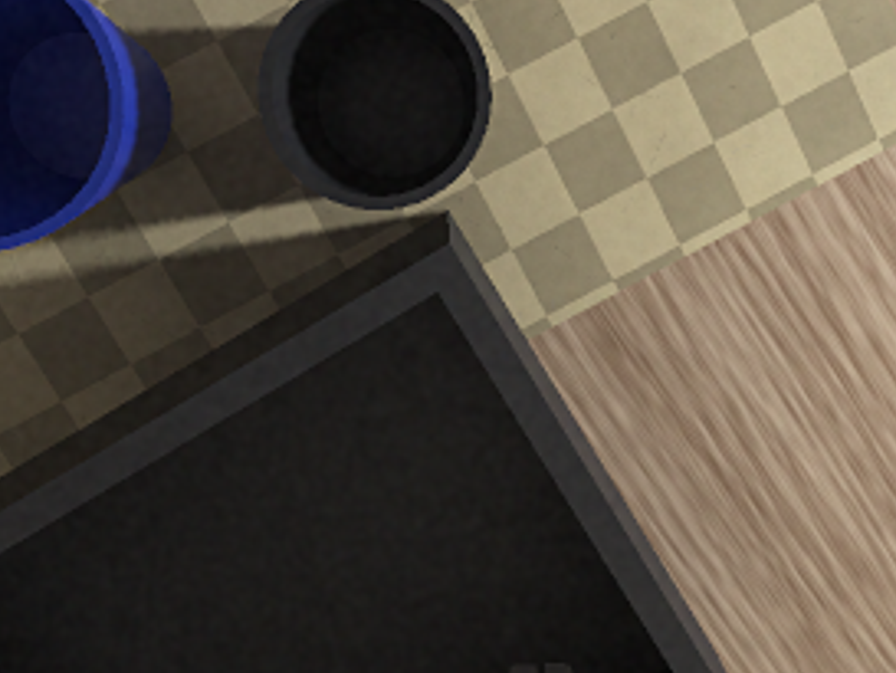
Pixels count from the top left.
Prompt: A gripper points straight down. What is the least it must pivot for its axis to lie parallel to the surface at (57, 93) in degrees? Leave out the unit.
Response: 90

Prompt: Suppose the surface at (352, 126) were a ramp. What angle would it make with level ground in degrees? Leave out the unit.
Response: 0

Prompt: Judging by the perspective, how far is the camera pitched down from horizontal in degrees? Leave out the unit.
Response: 78

